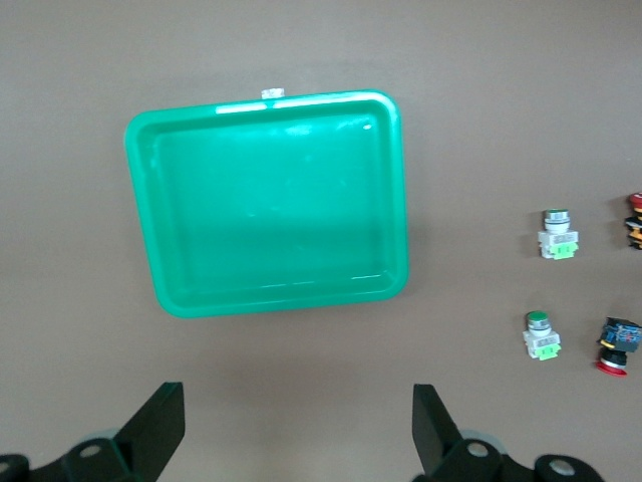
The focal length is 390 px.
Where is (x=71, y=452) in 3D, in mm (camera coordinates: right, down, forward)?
(-68, 56, 104)

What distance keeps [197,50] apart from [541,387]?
0.672m

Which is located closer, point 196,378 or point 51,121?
point 51,121

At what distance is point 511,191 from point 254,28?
38.6 cm

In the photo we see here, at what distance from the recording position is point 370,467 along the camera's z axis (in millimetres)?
612

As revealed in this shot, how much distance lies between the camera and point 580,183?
515mm

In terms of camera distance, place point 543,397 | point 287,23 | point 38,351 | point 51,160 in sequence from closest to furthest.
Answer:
point 287,23 → point 51,160 → point 38,351 → point 543,397

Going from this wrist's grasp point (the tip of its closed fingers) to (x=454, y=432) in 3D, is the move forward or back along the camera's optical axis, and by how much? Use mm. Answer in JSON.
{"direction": "back", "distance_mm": 48}

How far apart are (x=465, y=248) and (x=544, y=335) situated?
166 millimetres

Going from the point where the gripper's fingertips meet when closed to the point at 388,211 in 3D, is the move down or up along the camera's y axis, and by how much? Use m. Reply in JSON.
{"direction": "up", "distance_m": 0.106}

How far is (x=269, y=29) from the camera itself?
0.463 m

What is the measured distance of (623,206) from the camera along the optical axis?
52.4 centimetres

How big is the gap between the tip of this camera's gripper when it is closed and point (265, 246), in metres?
0.372

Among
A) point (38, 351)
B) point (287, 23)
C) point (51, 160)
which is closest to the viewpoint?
point (287, 23)

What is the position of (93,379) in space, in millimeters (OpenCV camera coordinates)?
(-338, 196, 565)

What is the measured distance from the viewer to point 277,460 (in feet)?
1.984

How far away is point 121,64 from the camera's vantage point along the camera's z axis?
46.8cm

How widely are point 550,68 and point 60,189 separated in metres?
0.642

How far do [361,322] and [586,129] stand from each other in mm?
391

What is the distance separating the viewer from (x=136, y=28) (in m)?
0.459

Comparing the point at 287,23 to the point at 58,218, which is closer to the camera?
the point at 287,23

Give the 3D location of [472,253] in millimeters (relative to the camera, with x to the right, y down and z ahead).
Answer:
(205, 11, 534)

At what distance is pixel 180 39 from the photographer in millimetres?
463

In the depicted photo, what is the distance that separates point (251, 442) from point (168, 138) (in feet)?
1.508

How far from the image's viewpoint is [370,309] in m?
0.549

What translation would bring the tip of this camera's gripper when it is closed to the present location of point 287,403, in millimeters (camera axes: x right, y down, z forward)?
(-45, 174, 417)

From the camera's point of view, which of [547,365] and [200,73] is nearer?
[200,73]
